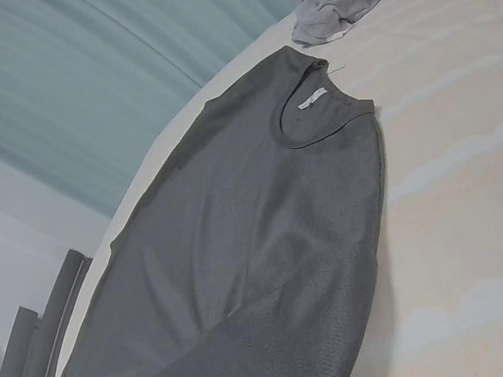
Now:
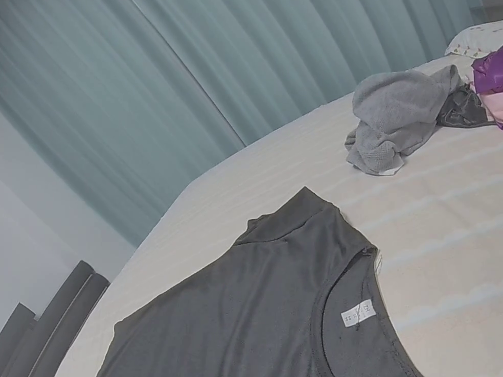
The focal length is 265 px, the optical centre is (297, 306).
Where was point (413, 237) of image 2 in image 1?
[366, 65]
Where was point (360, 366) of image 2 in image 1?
[320, 180]
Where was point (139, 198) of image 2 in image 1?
[110, 171]
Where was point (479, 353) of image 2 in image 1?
[459, 119]
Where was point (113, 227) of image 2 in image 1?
[93, 208]
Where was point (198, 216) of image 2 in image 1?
[162, 155]
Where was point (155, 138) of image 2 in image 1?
[111, 105]
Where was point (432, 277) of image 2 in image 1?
[390, 83]
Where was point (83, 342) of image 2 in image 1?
[77, 312]
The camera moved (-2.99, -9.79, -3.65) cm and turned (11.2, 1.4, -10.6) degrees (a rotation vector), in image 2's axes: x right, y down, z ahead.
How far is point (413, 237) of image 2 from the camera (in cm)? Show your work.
Same point in image 1: (366, 65)
Lens distortion: too large to triangulate
Depth ≈ 27.4 cm
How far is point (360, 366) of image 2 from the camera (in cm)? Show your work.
Same point in image 1: (320, 180)
Lens distortion: too large to triangulate
Depth ≈ 21.8 cm
